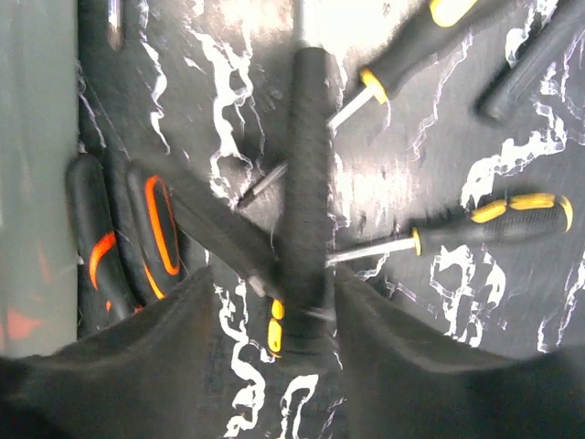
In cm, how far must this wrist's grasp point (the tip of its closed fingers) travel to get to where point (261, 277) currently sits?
8.2

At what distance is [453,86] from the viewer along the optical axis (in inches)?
8.54

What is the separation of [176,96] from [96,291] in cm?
14.4

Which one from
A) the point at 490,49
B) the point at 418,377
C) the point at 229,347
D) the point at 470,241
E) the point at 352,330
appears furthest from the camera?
the point at 229,347

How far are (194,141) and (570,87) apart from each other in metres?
0.208

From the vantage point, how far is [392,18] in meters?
0.202

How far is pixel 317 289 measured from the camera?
0.722 feet

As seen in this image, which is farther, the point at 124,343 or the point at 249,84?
the point at 249,84

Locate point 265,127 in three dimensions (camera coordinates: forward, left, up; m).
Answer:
(0.223, 0.015, 0.052)

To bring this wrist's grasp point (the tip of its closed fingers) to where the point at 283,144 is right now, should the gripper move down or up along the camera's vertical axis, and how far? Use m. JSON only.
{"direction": "up", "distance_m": 0.063}

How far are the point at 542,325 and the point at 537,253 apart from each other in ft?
0.193

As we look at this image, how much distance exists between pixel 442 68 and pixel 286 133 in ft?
0.295

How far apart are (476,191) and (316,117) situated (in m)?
0.108

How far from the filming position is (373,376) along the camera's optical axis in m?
0.083

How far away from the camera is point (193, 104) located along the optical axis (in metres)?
0.218

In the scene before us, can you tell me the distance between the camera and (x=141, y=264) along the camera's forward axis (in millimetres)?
256

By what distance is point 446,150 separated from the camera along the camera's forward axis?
230mm

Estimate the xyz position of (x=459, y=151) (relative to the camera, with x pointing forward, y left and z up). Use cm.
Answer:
(23.1, -9.6, 3.9)

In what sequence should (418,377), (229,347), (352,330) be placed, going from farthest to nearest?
1. (229,347)
2. (352,330)
3. (418,377)

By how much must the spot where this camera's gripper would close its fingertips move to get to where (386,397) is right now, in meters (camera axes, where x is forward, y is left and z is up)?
(-0.075, -0.025, -0.013)

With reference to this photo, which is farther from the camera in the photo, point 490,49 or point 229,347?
point 229,347

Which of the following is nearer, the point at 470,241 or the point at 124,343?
the point at 124,343

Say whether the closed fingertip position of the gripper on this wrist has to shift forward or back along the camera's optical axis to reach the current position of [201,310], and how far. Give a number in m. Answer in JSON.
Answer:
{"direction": "back", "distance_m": 0.033}

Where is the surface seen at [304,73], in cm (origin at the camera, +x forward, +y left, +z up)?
(20.9, -0.6, 7.7)

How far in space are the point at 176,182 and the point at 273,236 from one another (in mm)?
66

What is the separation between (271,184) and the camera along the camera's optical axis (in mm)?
237

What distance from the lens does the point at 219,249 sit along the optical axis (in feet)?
0.754
